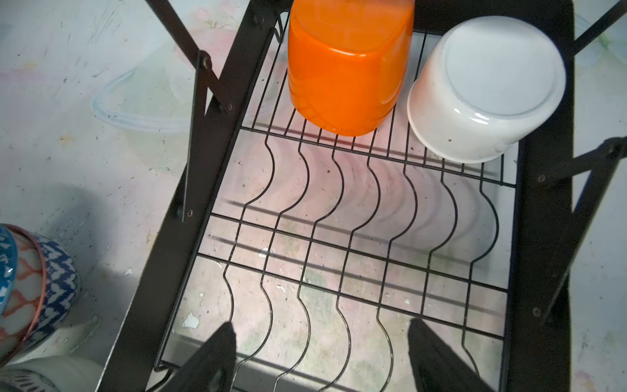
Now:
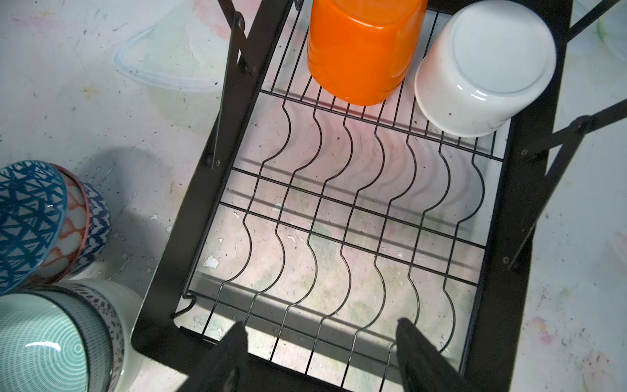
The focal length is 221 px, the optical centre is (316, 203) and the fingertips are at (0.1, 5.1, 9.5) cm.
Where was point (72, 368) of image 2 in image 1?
out of view
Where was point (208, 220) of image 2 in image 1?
[185, 272]
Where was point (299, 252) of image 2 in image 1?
[291, 304]
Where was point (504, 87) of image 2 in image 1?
[508, 108]
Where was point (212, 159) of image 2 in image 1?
[182, 210]
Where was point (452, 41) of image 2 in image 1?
[445, 63]
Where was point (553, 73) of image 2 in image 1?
[564, 90]
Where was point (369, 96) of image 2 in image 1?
[358, 125]
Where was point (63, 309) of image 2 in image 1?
out of view
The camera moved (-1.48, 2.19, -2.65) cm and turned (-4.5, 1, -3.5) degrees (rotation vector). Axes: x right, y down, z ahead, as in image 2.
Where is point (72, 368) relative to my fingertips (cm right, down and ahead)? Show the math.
Same point in image 1: out of view, so can't triangulate
Depth by eye ≈ 15.5 cm
Right of the camera ≈ -17.3 cm
Down from the camera ≈ 10.8 cm
From the fingertips = (right, down, depth) − fingertips = (-17.3, 10.8, 15.5) − (0.1, 5.1, 9.5) = (-17.4, 5.7, 6.0) cm
Between the fingers? no
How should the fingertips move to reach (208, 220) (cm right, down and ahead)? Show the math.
Same point in image 1: (185, 272)
Lens distortion: small
Without the rotation = (185, 272) rotated by (4.5, -1, 3.5) degrees = (179, 246)
Shift in x = 179 − 208 = -29 px
Pixels from centre = 179 − 316 = -137 px
Depth = (focal length × move right − pixels from centre × move ahead) / shift = (221 × (-1.48) − (-137) × (-2.65)) / (-29) = (-327.08 − 363.05) / (-29) = -690.13 / (-29) = 23.8 cm
Right of the camera = (x − centre x) × depth / focal length = (208 − 316) × 23.8 / 221 = -11.6 cm
Down from the camera = (y − centre y) × depth / focal length = (220 − 203) × 23.8 / 221 = 1.8 cm
From the fingertips = (right, down, depth) − fingertips = (-11.6, 1.8, 23.8) − (0.1, 5.1, 9.5) = (-11.7, -3.3, 14.3) cm
Between the fingers? no
